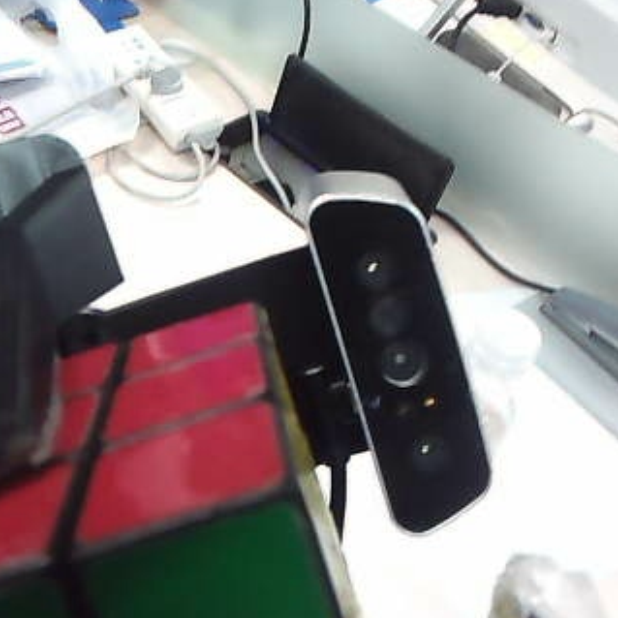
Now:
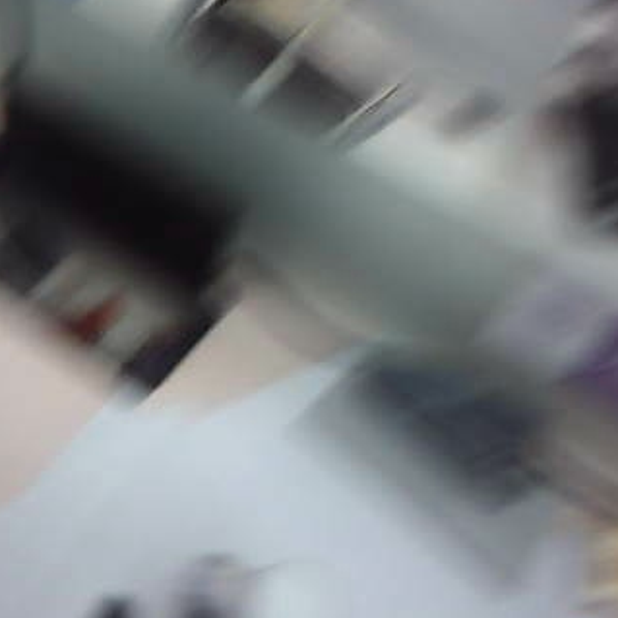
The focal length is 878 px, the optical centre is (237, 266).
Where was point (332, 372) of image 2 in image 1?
[509, 301]
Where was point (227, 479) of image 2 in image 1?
hidden
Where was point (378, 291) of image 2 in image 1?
[557, 243]
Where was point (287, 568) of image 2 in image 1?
hidden
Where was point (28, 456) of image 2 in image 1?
hidden
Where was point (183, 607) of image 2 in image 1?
hidden
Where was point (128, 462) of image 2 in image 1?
hidden
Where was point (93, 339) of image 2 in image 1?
hidden
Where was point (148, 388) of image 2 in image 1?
hidden
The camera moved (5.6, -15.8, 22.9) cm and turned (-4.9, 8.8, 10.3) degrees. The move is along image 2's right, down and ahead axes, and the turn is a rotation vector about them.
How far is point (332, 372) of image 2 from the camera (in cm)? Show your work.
In image 1: (509, 301)
Lens distortion: small
Corrected for the turn = (509, 301) rotated by (4.9, -8.8, -10.3) degrees = (363, 190)
Disparity in y = 190 - 372 = -182 px
Pixels from centre = 190 - 266 = -76 px
Depth = (focal length * move down - pixels from centre * move ahead) / disparity = (878 * (-15.8) - (-76) * 22.9) / (-182) = (-13872.4 - (-1740.4)) / (-182) = -12132 / (-182) = 66.7 cm
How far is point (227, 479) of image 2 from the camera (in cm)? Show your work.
In image 1: hidden, so can't triangulate
Estimated depth ≈ 59.7 cm
